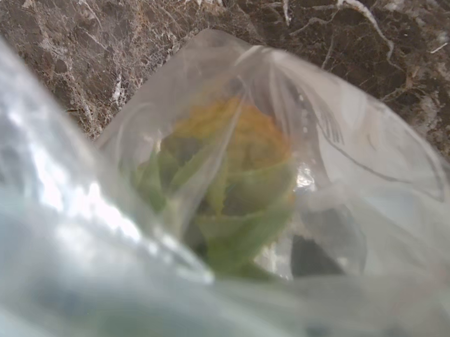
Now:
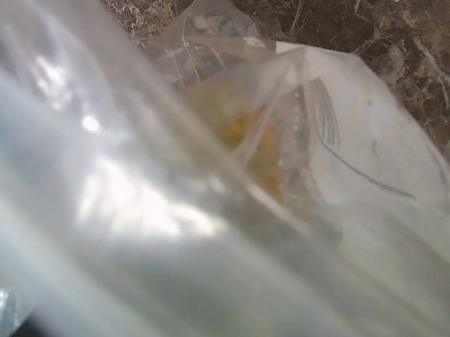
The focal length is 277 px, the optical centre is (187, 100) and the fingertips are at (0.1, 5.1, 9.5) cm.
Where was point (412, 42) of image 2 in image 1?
[447, 95]
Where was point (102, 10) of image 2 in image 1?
[143, 34]
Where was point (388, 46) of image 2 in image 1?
[420, 96]
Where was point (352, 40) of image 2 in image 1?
[382, 86]
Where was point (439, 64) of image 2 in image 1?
out of view
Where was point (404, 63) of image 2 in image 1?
[437, 115]
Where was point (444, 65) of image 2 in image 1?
out of view
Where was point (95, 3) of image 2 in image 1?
[137, 28]
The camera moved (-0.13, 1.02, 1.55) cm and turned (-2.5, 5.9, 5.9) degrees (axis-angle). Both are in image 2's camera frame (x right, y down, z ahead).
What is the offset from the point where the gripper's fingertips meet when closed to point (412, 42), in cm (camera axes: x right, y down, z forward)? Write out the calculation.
Match in image 1: (447, 95)
Lens distortion: small, but non-square pixels can throw off triangulation
Depth ≈ 22.5 cm
Right of the camera ≈ 18.3 cm
Down from the camera ≈ -4.4 cm
From the fingertips = (right, down, depth) − fingertips = (18.3, -4.4, 22.5) − (0.1, 5.1, 9.5) = (18.2, -9.5, 13.0) cm
Between the fingers? no
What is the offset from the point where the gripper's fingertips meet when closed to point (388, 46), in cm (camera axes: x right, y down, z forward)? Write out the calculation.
Match in image 1: (420, 96)
Lens distortion: small, but non-square pixels can throw off triangulation
Depth ≈ 22.8 cm
Right of the camera ≈ 16.6 cm
Down from the camera ≈ -4.1 cm
From the fingertips = (right, down, depth) − fingertips = (16.6, -4.1, 22.8) − (0.1, 5.1, 9.5) = (16.5, -9.2, 13.3) cm
Between the fingers? no
